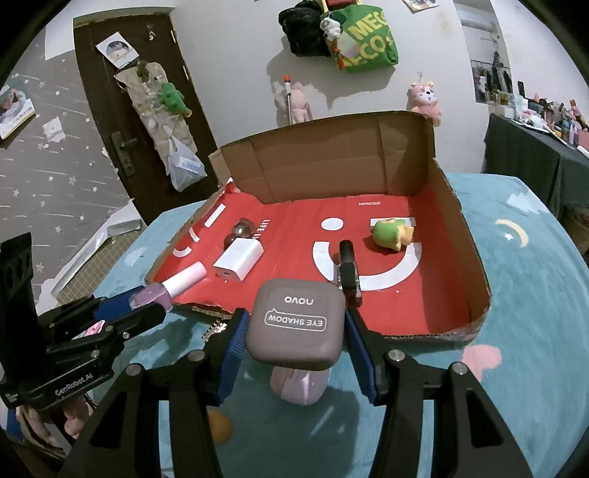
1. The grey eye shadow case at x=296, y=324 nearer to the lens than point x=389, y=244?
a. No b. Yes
b.
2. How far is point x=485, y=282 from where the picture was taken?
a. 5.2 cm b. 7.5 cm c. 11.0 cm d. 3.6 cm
c.
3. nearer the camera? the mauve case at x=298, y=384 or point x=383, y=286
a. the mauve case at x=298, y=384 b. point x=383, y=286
a.
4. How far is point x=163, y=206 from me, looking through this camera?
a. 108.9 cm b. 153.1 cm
a.
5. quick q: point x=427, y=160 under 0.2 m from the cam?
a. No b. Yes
a.
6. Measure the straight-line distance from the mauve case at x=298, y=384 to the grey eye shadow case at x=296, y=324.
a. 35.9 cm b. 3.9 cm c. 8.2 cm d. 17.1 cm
c.
